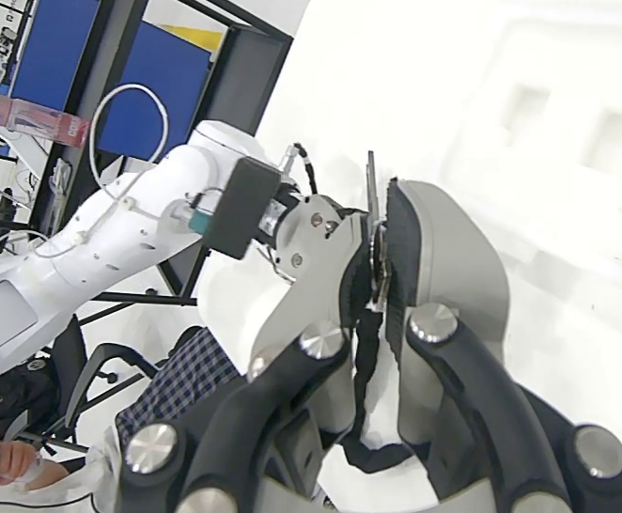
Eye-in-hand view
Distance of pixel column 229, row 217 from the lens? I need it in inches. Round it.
13 inches
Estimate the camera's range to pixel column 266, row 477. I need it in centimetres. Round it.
7 centimetres
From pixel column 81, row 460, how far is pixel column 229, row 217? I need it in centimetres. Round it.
103 centimetres
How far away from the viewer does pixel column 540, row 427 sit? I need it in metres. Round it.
0.07 metres
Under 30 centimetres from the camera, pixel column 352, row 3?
no
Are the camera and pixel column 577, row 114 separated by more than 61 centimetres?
no
